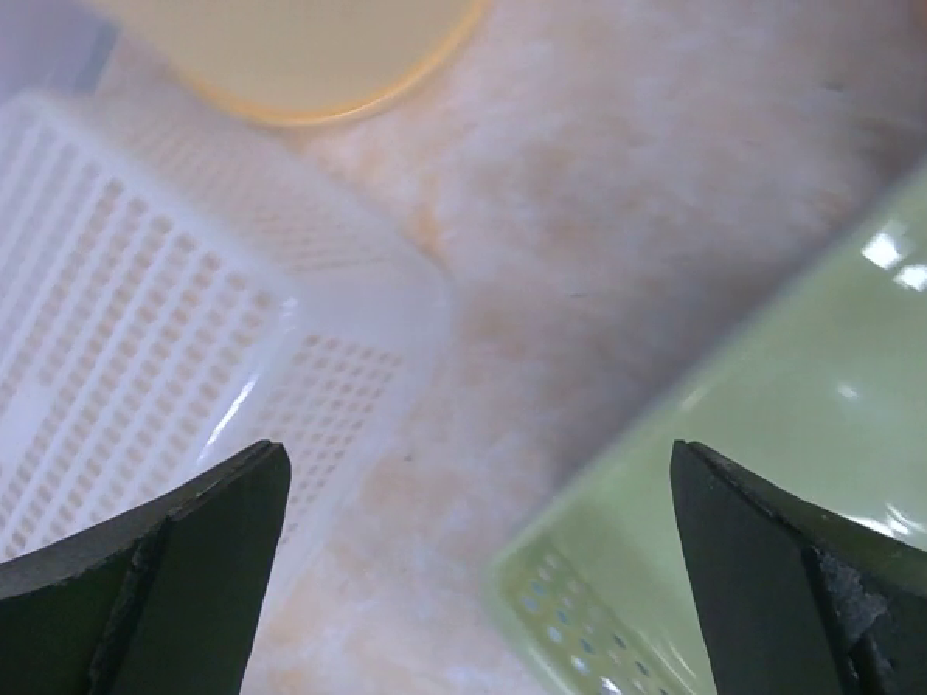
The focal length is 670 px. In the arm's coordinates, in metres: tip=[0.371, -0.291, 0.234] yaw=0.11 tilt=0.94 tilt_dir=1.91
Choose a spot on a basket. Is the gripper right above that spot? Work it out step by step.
Basket: pixel (171, 293)
Going straight down, the gripper lands at: (594, 422)
Offset right in the picture ≈ -0.173 m
Offset up in the picture ≈ 0.058 m
Picture right, in the arm's axes = (cos(yaw), sin(yaw)) = (cos(0.11), sin(0.11)) = (0.994, 0.110)
Picture up, in the arm's axes = (-sin(yaw), cos(yaw)) = (-0.110, 0.994)
Move = offset right × picture right + offset up × picture up = -0.173 × (0.994, 0.110) + 0.058 × (-0.110, 0.994) = (-0.178, 0.039) m
New position = tip + move = (0.371, -0.291) + (-0.178, 0.039) = (0.193, -0.252) m
Distance to move = √((-0.178)² + 0.039²) = 0.182 m
Lined up (within 0.02 m)? 0.182 ≥ 0.02, so no
